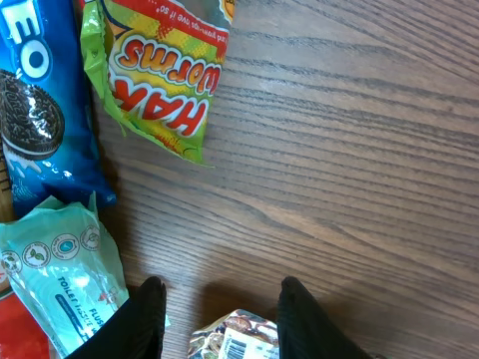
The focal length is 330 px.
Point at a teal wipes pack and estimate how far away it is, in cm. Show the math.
Pixel: (55, 247)
Endpoints: (14, 290), (97, 218)
Span in pixels = sqrt((97 - 14)^2 + (290 - 218)^2) = 110 px
Real span: about 5.9 cm
Depth = focal length * real span / span in pixels = 330 * 5.9 / 110 = 17.7 cm
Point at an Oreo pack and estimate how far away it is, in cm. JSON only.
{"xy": [27, 28], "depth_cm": 15.2}
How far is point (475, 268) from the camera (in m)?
0.259
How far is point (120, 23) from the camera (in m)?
0.120
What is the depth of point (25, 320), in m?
0.207
